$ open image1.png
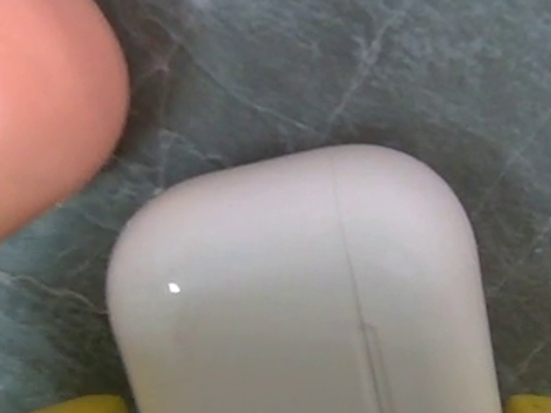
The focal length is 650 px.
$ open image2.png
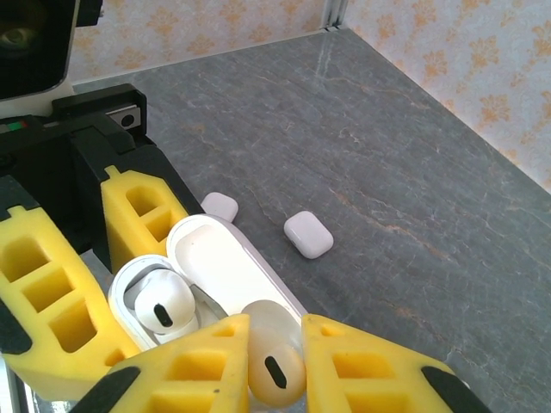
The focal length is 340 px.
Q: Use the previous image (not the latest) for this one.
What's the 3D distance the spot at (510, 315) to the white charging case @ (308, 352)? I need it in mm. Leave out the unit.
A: 36
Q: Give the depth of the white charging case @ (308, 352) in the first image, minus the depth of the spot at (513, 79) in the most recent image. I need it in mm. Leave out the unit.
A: -461
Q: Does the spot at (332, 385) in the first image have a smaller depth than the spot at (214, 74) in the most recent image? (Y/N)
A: Y
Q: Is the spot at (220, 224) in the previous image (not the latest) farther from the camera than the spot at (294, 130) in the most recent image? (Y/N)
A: N
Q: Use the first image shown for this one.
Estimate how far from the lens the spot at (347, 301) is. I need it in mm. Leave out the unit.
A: 71
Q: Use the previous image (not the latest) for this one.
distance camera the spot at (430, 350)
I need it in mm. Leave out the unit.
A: 72
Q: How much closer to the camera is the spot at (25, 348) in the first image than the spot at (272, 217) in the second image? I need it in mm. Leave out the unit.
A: 339
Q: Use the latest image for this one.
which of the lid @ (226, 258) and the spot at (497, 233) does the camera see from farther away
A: spot at (497, 233)
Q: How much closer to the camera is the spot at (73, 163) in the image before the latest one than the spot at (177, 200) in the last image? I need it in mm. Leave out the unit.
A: 46
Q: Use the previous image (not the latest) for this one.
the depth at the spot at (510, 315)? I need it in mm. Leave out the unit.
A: 92
